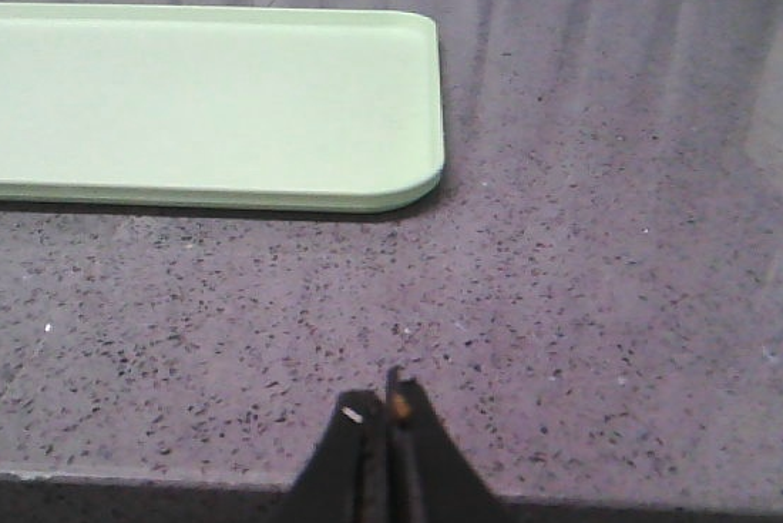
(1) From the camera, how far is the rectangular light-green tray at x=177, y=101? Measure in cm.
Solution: Looking through the camera, the rectangular light-green tray at x=177, y=101 is about 38.1 centimetres away.
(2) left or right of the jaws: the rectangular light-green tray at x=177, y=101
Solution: Aligning the TCP with the rectangular light-green tray at x=177, y=101 requires a shift to the left.
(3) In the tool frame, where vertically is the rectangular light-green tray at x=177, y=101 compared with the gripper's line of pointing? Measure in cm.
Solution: From the hand camera's perspective, the rectangular light-green tray at x=177, y=101 is offset from the gripper centerline by 1.2 centimetres up.
